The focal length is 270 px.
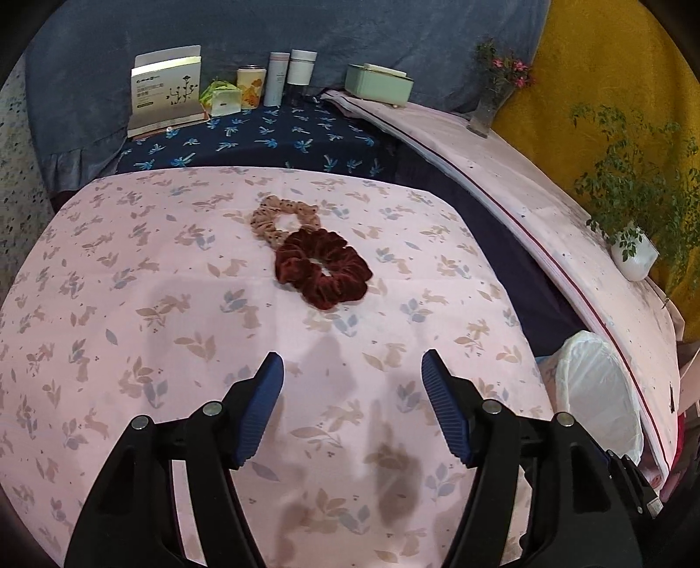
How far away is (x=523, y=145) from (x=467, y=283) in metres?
1.033

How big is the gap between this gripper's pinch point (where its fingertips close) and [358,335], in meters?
0.091

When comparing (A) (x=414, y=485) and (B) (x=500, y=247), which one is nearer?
(A) (x=414, y=485)

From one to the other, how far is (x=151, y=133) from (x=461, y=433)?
2.474 ft

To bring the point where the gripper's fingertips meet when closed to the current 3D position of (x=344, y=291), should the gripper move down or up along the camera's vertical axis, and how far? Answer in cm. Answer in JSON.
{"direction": "up", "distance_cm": 2.9}

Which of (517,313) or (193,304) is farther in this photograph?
(517,313)

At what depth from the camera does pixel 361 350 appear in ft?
0.695

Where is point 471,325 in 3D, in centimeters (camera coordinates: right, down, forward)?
(12.4, 4.3, 25.6)

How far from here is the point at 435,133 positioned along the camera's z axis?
63.3cm

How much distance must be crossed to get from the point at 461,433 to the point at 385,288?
0.642 ft

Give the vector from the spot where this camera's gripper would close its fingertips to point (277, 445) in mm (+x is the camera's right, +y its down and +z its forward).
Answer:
(-48, 72, 19)

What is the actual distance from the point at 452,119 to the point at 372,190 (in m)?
0.827

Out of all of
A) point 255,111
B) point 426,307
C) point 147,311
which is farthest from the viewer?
point 255,111

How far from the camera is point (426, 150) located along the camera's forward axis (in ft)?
1.710

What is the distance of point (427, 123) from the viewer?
692 millimetres

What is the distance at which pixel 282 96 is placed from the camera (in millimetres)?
710

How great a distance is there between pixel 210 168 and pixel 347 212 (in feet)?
0.735

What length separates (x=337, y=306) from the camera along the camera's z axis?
0.770 ft

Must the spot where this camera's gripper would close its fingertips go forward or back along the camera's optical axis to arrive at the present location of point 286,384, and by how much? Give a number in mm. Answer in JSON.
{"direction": "forward", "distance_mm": 49}

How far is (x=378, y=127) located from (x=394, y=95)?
21.7 centimetres

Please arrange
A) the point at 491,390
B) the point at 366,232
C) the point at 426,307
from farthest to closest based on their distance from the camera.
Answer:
the point at 366,232 → the point at 426,307 → the point at 491,390

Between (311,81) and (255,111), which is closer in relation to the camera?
(255,111)

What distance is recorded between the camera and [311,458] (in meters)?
0.149

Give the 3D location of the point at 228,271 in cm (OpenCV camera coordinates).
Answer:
(-11.3, -1.1, 23.1)

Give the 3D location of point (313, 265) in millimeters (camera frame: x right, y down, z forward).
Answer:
(-32, -15, 228)

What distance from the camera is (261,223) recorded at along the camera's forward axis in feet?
0.845

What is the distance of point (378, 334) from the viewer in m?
0.226
